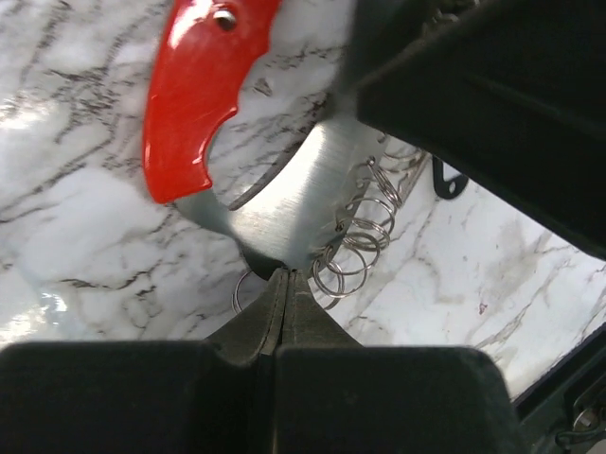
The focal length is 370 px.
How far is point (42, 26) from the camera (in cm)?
10.0
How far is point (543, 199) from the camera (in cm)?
8.5
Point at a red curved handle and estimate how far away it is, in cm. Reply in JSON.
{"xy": [204, 61], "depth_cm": 11.4}
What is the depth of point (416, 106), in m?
0.101
